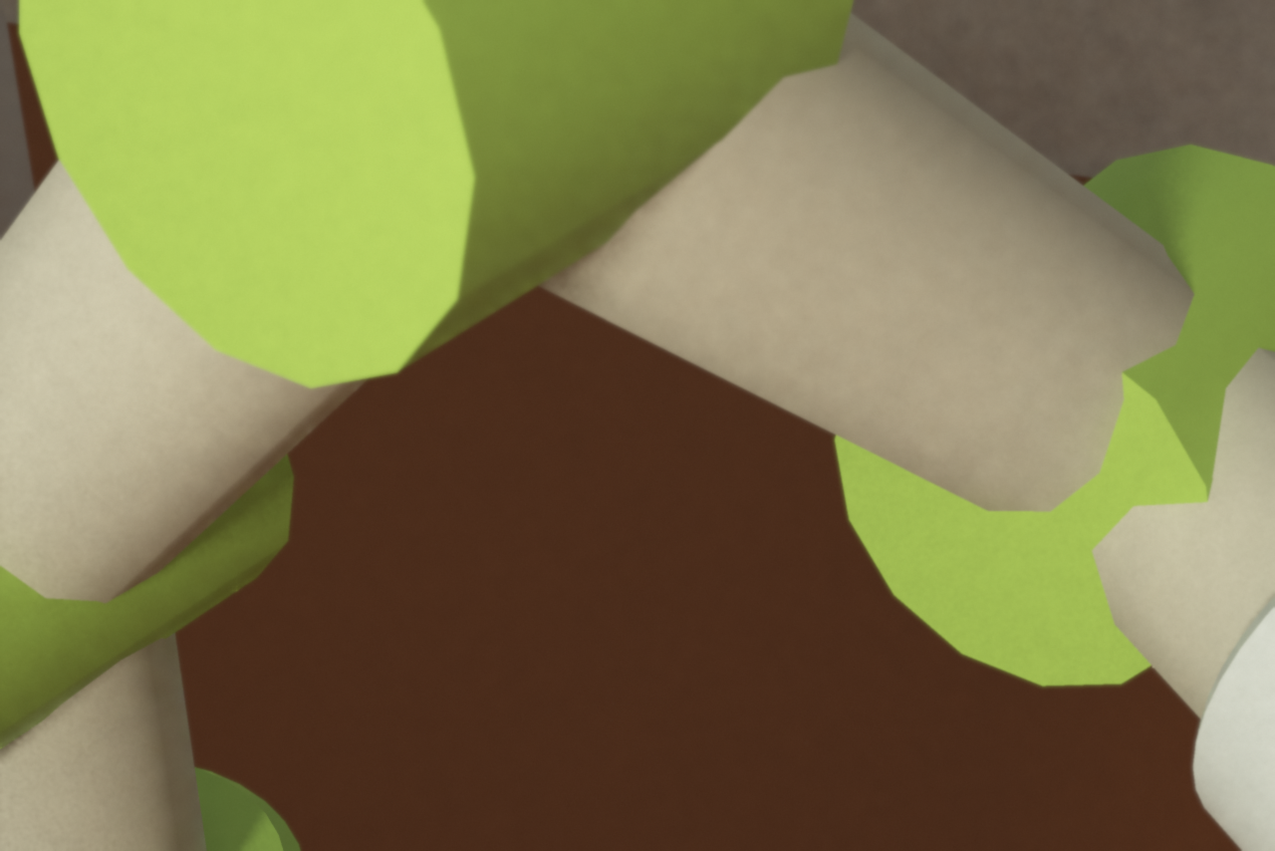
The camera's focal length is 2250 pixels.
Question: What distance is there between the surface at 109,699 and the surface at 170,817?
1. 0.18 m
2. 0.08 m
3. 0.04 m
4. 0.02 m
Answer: 3

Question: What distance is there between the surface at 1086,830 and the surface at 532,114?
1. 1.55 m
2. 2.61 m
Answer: 1

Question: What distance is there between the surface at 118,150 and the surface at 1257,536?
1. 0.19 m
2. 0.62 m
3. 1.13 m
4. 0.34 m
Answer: 1

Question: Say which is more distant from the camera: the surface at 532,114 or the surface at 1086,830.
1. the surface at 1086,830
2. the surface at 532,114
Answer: 1

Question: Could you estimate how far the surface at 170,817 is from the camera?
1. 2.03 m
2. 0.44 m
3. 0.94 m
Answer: 2

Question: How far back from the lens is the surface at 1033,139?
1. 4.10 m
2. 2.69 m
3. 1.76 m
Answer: 2

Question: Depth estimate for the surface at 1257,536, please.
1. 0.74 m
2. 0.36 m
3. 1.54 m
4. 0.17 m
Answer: 2

